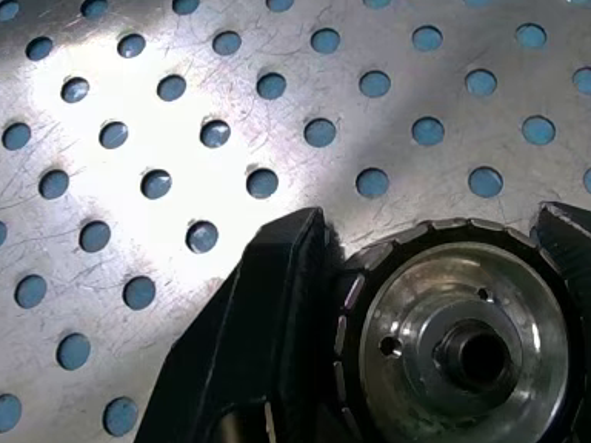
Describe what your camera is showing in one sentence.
My black gripper fingers are on either side of a round metal part with a dark, notched rim, above a scratched silver surface full of round holes.
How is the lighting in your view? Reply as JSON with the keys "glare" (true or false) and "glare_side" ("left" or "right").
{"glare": true, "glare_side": "left"}
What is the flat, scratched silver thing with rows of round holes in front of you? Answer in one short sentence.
It is a perforated metal sheet.
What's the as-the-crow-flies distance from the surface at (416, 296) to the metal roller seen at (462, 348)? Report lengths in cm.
Straight line: 1.0 cm.
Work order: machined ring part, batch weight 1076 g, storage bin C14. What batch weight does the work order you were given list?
1076 g
